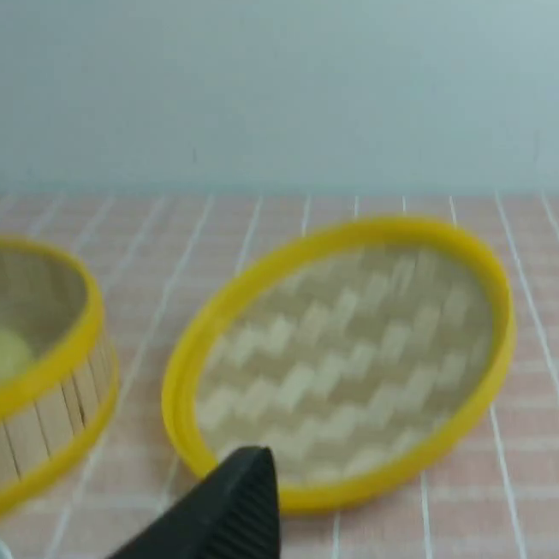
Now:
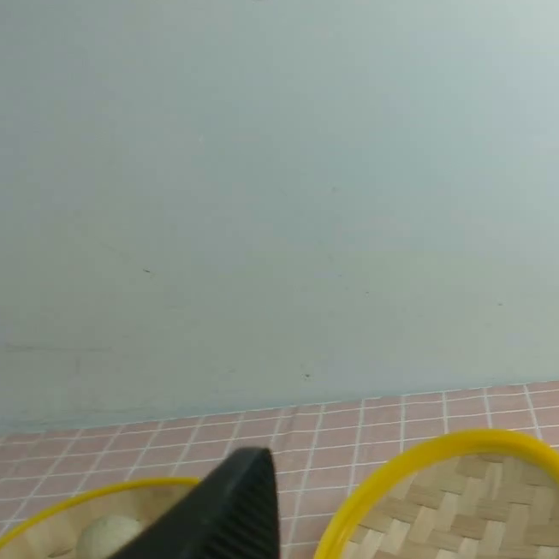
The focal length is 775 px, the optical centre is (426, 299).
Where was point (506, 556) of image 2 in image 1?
[407, 361]
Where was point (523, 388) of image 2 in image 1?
[447, 198]
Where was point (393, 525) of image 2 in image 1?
[277, 321]
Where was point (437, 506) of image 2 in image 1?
[333, 302]
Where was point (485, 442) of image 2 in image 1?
[398, 234]
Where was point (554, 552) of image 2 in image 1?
[463, 360]
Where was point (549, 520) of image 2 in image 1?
[463, 323]
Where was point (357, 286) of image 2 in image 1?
[261, 49]
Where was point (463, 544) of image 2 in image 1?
[358, 345]
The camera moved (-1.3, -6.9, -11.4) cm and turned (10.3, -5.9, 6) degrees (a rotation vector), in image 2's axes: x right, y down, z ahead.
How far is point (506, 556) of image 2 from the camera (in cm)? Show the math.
Same point in image 1: (407, 361)
Lens distortion: small
Without the rotation = (407, 361) rotated by (-10.3, 5.9, -6) degrees = (502, 503)
Parallax in y = 503 - 556 = -53 px
Pixels from centre = 503 - 299 = 204 px
Depth = (focal length * move down - pixels from centre * move ahead) / parallax = (775 * (-6.9) - 204 * (-11.4)) / (-53) = (-5347.5 - (-2325.6)) / (-53) = -3021.9 / (-53) = 57.0 cm
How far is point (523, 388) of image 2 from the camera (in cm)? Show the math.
Same point in image 1: (447, 198)
Lens distortion: small
Without the rotation = (447, 198) rotated by (-10.3, 5.9, -6) degrees = (524, 332)
Parallax in y = 332 - 388 = -56 px
Pixels from centre = 332 - 299 = 33 px
Depth = (focal length * move down - pixels from centre * move ahead) / parallax = (775 * (-6.9) - 33 * (-11.4)) / (-56) = (-5347.5 - (-376.2)) / (-56) = -4971.3 / (-56) = 88.8 cm
